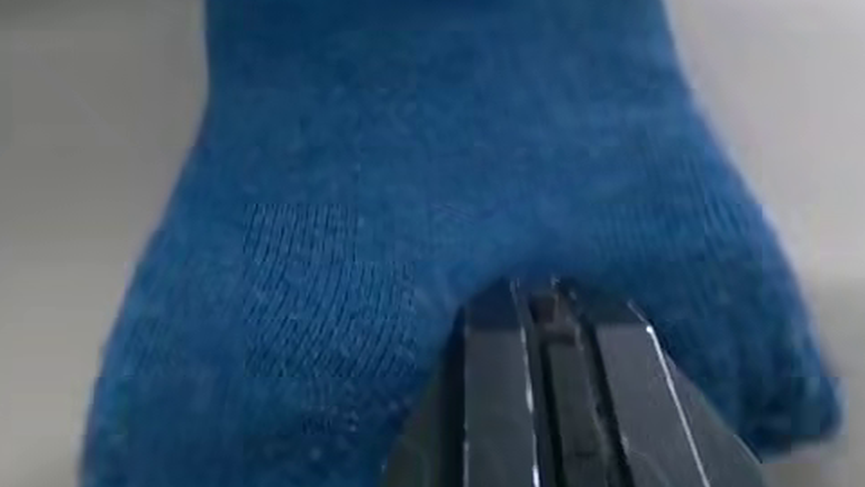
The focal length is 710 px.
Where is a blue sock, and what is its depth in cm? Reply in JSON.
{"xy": [451, 107], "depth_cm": 11.4}
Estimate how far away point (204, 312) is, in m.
0.090
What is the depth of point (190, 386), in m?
0.084
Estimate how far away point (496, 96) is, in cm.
11.5
